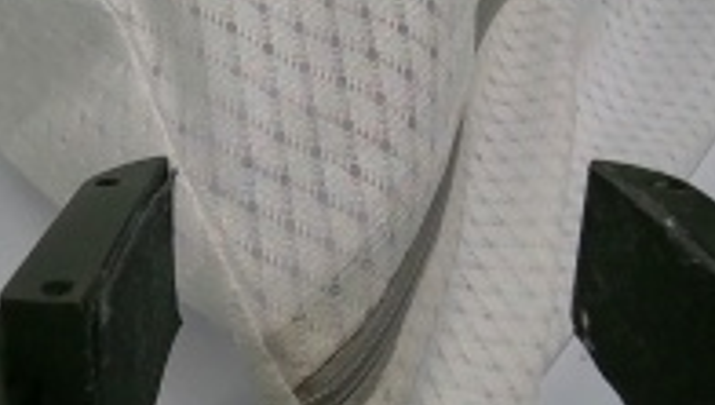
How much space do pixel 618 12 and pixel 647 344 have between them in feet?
0.667

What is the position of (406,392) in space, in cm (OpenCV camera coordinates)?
(1.1, 4.2, 17.7)

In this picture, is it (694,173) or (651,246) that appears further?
(694,173)

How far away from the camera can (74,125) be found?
0.517ft

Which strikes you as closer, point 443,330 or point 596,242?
point 596,242

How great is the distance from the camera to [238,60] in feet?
0.513

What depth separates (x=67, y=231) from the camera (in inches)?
3.28

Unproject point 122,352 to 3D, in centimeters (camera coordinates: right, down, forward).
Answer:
(-2.4, 1.5, 8.0)

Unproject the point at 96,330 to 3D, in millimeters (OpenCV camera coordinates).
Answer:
(-24, 12, 71)

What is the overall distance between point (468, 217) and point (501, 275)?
0.058 feet

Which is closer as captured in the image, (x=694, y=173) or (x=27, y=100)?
(x=27, y=100)

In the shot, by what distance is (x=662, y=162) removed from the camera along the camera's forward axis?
9.68 inches

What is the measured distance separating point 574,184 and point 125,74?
0.429 feet

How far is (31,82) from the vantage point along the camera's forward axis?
0.159 meters

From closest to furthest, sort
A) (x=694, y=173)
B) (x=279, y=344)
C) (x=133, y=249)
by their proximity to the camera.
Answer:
(x=133, y=249) → (x=279, y=344) → (x=694, y=173)

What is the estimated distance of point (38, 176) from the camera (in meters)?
0.166

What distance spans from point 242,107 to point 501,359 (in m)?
0.086

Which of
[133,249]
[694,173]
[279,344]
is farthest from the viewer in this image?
[694,173]

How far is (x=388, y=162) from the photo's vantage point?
0.530 ft

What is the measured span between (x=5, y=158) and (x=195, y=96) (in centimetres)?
5.4

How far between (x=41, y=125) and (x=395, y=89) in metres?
0.074

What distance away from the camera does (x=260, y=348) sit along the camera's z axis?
0.140 m

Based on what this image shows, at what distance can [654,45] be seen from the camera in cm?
27.1
